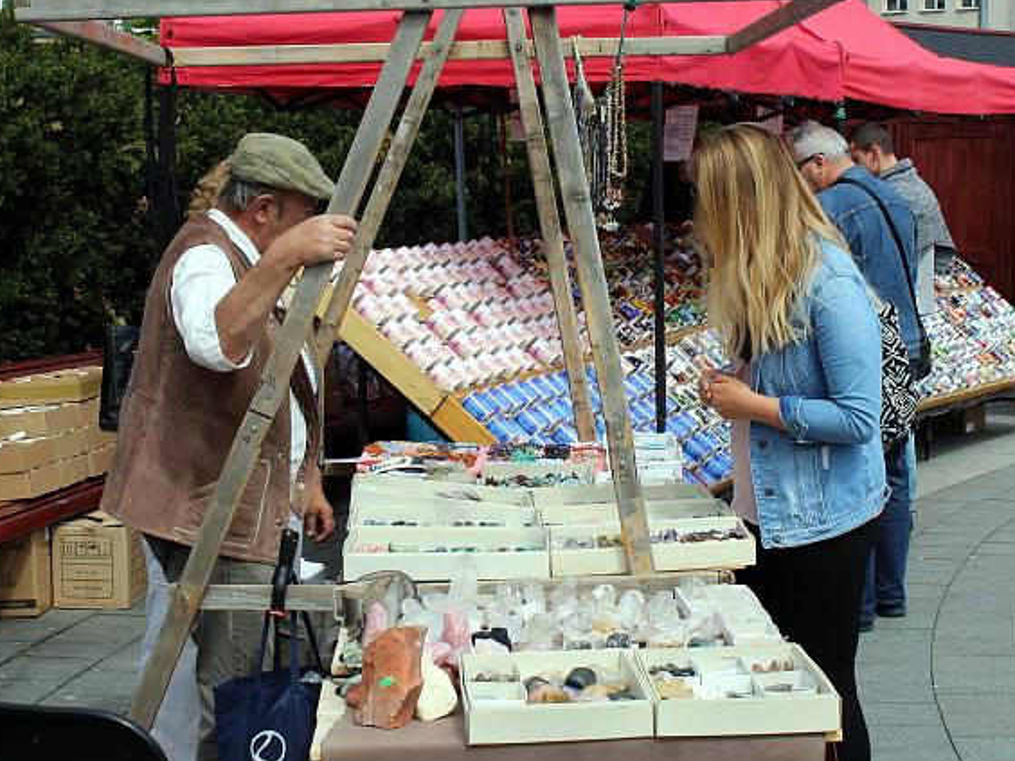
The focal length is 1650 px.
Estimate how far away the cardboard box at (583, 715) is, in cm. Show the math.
Endpoints: (461, 698), (654, 698)
Actual span ≈ 35.2 cm
Apparent span = 654 - 461 = 193 px
Depth = focal length · actual span / apparent span = 1650 · 35.2 / 193 = 300.9 cm
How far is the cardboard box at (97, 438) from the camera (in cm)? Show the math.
Endpoints: (79, 433), (116, 433)
Actual span ≈ 16.5 cm
Apparent span = 116 - 79 = 37 px
Depth = focal length · actual span / apparent span = 1650 · 16.5 / 37 = 735.8 cm
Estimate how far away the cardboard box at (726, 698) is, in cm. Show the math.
Endpoints: (651, 690), (837, 694)
Actual span ≈ 34.2 cm
Apparent span = √((837 - 651)² + (694 - 690)²) = 186 px
Depth = focal length · actual span / apparent span = 1650 · 34.2 / 186 = 303.4 cm
